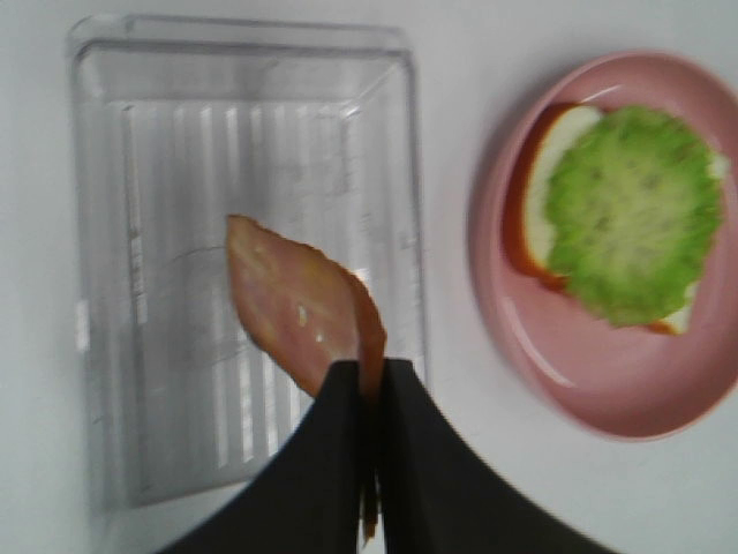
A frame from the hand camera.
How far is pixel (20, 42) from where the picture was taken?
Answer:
23.6cm.
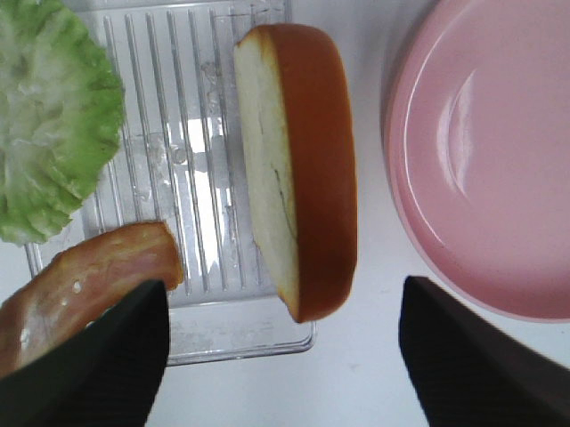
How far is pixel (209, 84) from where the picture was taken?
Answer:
24.3cm.
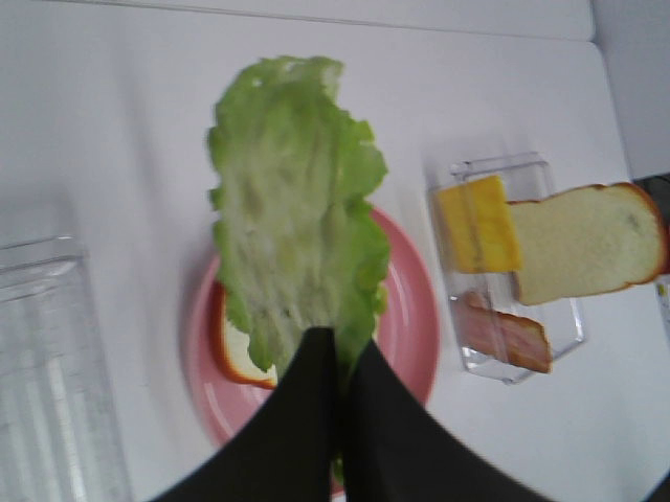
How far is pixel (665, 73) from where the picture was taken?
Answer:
67.9cm.
